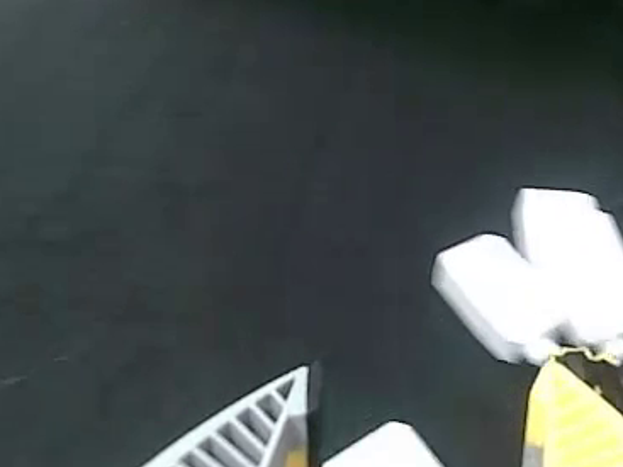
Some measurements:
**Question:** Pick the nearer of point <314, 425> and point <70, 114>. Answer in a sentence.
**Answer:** For point <314, 425> versus point <70, 114>, closer to the camera is point <314, 425>.

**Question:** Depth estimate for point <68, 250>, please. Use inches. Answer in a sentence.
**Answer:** Along the camera's viewing axis, point <68, 250> is 13.0 inches out.

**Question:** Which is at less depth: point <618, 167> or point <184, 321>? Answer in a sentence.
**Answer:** Of point <618, 167> and point <184, 321>, nearest the camera position is point <184, 321>.

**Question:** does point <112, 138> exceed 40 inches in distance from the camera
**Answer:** No

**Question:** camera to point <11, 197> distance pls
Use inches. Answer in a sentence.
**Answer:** Point <11, 197> is at a depth of 13.6 inches.

